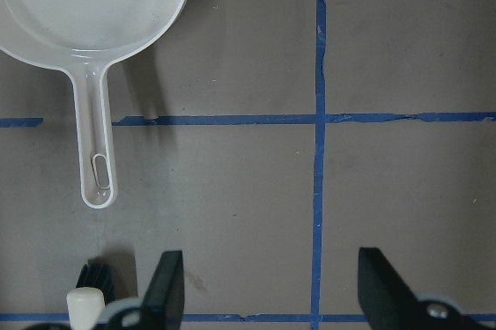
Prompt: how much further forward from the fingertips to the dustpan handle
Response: 8.2 inches

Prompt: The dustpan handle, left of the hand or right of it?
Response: left

